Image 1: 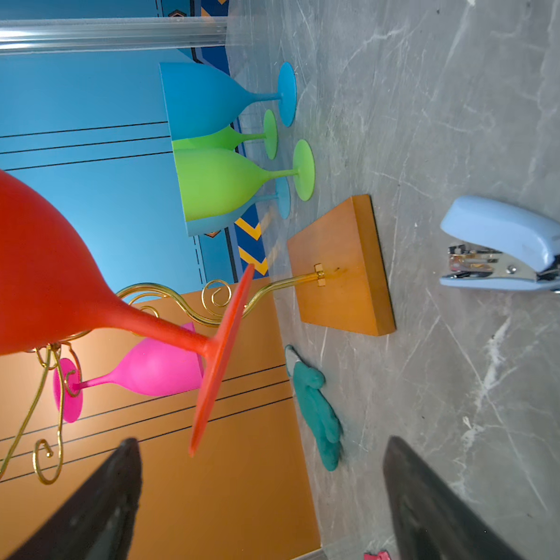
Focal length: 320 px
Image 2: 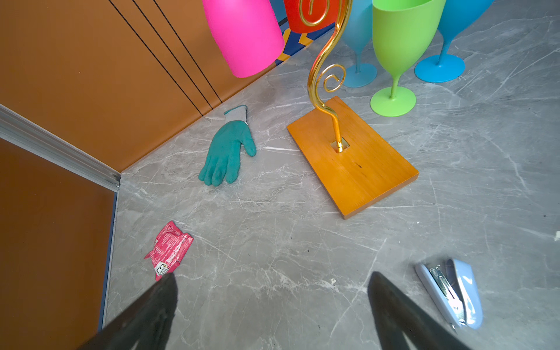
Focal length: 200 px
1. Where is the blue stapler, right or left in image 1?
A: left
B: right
B
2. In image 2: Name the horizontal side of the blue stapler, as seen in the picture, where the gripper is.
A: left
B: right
A
